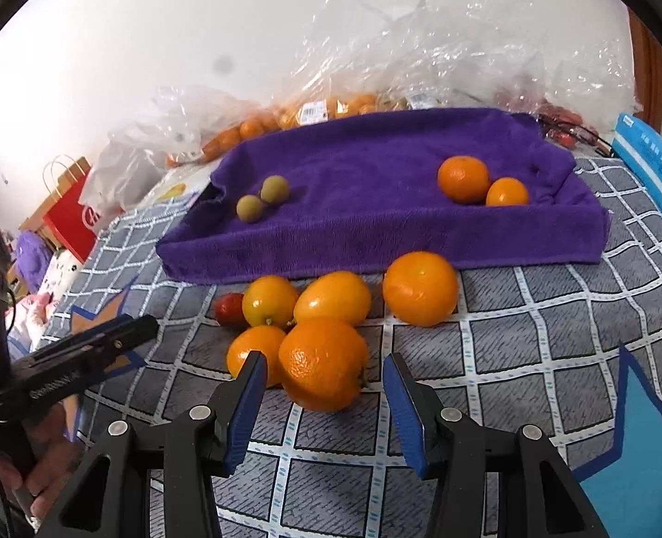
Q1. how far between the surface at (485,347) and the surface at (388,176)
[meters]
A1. The distance of the surface at (485,347) from the surface at (388,176) is about 0.173 m.

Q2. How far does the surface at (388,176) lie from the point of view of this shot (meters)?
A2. The distance from the camera to the surface at (388,176) is 0.245 m.

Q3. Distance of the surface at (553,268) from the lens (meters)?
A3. From the look of it, the surface at (553,268) is 0.143 m from the camera.

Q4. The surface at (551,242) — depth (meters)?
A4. The distance between the lens and the surface at (551,242) is 0.138 m.

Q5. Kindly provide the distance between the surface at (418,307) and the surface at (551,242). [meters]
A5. The surface at (418,307) and the surface at (551,242) sit about 0.102 m from each other.

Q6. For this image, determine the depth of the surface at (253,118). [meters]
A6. In this image, the depth of the surface at (253,118) is roughly 0.436 m.

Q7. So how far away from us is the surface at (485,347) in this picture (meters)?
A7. The surface at (485,347) sits 0.125 m from the camera.

